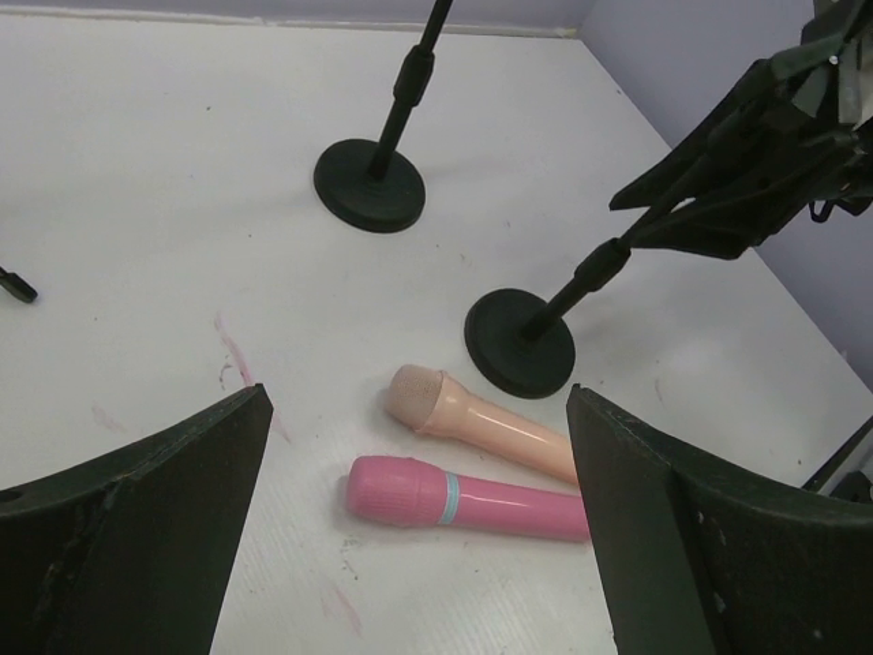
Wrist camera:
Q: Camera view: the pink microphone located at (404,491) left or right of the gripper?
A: Left.
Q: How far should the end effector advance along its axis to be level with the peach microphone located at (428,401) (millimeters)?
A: Approximately 135mm.
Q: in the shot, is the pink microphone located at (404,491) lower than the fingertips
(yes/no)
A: Yes.
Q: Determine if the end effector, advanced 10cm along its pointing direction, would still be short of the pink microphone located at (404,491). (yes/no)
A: No.
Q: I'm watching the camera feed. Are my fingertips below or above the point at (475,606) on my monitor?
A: Above.
